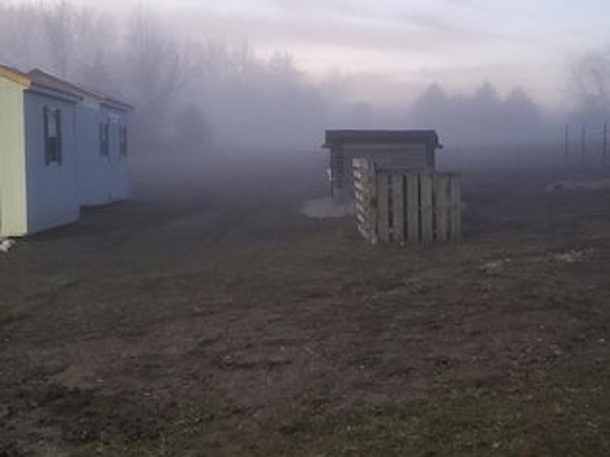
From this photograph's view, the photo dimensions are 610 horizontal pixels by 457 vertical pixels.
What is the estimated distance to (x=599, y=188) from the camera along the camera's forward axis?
2457 centimetres

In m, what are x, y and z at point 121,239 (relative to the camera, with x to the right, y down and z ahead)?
(-3.71, 0.23, 17.33)

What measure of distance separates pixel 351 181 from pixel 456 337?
14089 mm

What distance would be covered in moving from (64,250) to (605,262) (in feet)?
31.9

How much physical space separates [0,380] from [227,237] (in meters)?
9.54

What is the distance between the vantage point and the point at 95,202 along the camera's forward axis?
23.9 meters

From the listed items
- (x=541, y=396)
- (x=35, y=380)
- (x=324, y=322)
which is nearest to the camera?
(x=541, y=396)

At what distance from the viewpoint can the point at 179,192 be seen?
98.9ft

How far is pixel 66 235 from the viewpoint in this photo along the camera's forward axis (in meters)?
17.7

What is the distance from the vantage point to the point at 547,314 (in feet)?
30.1

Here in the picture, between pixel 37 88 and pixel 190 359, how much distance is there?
1042cm

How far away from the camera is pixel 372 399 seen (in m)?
6.79

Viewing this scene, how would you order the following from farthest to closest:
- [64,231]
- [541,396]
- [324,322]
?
[64,231], [324,322], [541,396]

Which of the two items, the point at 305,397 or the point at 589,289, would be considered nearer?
the point at 305,397

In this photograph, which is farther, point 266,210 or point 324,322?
point 266,210

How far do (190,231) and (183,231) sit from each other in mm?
166

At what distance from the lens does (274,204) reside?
24559 mm

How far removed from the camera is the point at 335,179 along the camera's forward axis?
73.4 ft

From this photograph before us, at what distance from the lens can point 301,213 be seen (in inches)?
847

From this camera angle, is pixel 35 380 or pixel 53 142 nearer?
pixel 35 380

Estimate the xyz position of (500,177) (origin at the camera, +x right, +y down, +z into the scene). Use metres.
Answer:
(7.97, -2.10, 32.42)

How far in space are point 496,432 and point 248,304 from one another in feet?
17.6

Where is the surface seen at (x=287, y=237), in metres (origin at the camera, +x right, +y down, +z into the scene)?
(-0.33, 0.19, 17.03)
